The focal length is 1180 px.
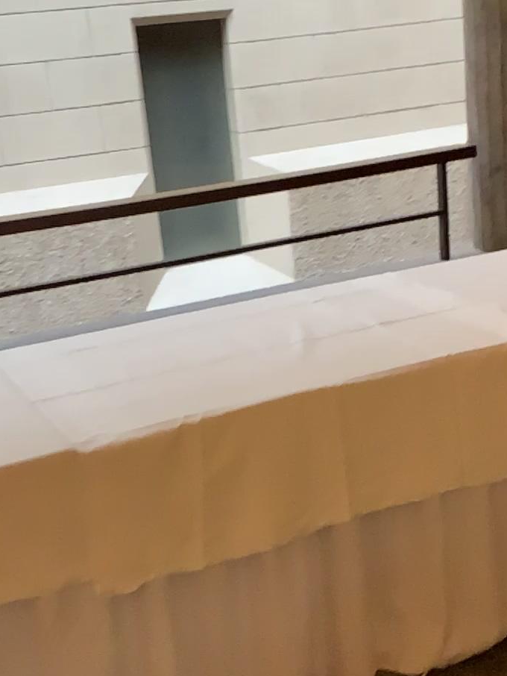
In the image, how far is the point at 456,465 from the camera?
269 centimetres

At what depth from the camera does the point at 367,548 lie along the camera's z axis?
8.75 feet

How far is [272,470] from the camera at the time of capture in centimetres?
250

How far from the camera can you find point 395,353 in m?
2.69

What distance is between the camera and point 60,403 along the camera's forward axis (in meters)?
2.57

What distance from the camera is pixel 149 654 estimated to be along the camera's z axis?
2487mm

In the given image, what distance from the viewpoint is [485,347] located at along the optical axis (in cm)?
270

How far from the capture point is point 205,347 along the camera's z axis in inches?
114

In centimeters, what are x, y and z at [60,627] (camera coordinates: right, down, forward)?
(-39, 58, 239)

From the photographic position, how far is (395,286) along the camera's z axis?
340 cm

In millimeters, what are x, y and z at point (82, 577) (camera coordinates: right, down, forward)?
(-339, 473, 2350)
